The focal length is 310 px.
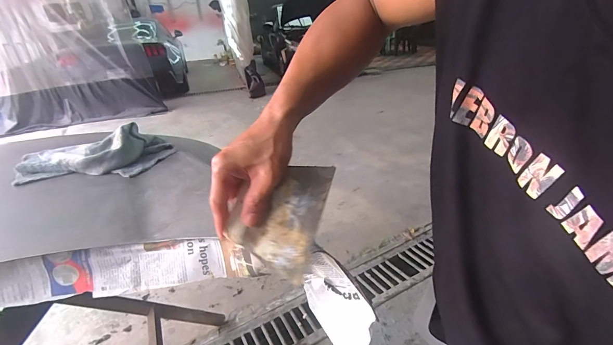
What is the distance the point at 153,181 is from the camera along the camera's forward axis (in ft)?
1.950

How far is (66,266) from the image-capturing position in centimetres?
43.6

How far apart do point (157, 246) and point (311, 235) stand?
240mm

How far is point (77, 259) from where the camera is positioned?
435mm

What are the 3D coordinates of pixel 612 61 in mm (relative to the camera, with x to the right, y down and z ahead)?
(159, -58, 160)

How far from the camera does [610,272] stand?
184mm

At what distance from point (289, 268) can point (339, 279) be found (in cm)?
10.4

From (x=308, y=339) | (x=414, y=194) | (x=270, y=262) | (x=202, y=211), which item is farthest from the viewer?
(x=414, y=194)

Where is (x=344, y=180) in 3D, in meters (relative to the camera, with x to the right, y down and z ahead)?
(0.294, 0.063, 2.393)

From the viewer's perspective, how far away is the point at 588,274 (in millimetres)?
200

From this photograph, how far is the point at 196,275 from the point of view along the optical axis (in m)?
0.446

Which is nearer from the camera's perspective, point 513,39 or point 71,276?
point 513,39

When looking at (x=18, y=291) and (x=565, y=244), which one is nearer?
(x=565, y=244)

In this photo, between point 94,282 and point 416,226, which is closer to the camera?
point 94,282

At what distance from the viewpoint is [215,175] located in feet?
1.061

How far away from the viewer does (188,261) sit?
445 mm

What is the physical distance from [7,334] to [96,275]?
0.617 ft

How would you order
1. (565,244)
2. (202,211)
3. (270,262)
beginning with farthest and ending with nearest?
(202,211), (270,262), (565,244)

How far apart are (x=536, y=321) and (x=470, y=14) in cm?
27.6

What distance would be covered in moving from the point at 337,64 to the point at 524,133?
0.742 feet

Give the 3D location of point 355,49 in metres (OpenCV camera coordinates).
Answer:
(0.061, -0.153, 0.384)

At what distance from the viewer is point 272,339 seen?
1318 mm

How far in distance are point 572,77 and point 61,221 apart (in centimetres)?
62.5
